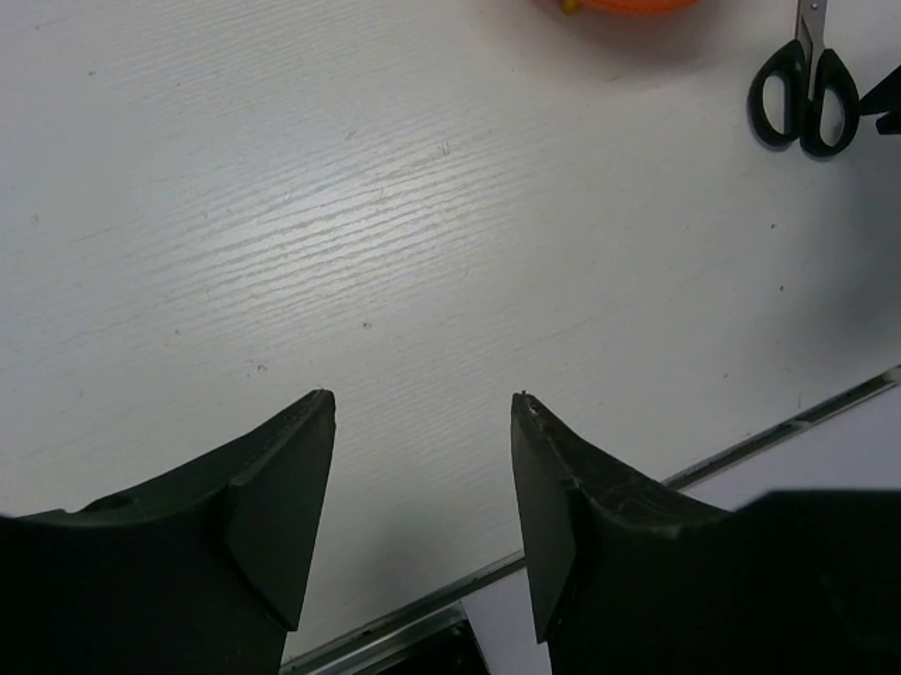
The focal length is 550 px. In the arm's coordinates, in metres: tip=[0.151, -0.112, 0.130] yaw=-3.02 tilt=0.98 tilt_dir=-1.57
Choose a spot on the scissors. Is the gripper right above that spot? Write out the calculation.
Scissors: at (811, 71)
Where the gripper would land: (387, 398)
Error right in the picture ≈ 0.236 m
Error up in the picture ≈ 0.184 m
Picture right, in the arm's axes = (cos(yaw), sin(yaw)) = (cos(-3.02), sin(-3.02)) = (-0.993, -0.121)
Picture up, in the arm's axes = (-sin(yaw), cos(yaw)) = (0.121, -0.993)
Move = error right × picture right + error up × picture up = 0.236 × (-0.993, -0.121) + 0.184 × (0.121, -0.993) = (-0.212, -0.211) m
New position = tip + move = (0.151, -0.112) + (-0.212, -0.211) = (-0.061, -0.323) m
Length of the move = √((-0.212)² + (-0.211)²) = 0.299 m
Lined up (within 0.02 m)? 0.299 ≥ 0.02, so no
